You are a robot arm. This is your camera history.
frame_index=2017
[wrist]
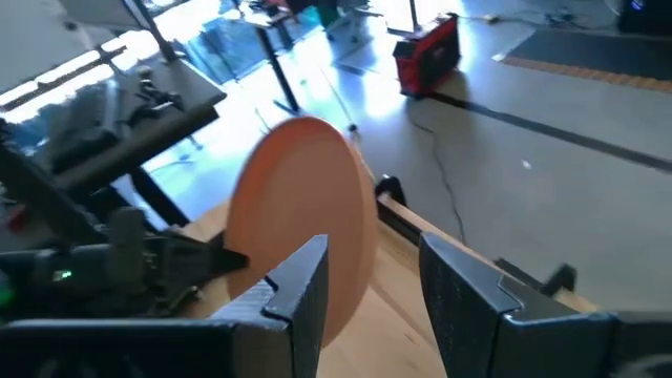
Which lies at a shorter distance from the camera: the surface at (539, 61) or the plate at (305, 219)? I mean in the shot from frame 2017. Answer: The plate at (305, 219) sits closer.
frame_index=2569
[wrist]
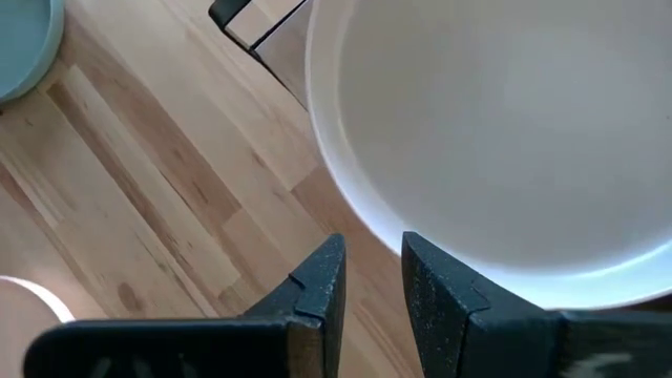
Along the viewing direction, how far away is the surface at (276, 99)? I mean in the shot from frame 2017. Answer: I'd estimate 10.3ft.
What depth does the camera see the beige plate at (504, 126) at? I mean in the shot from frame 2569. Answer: 0.5ft, roughly.
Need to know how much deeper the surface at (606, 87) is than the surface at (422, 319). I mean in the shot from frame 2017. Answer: Roughly 4.9ft.
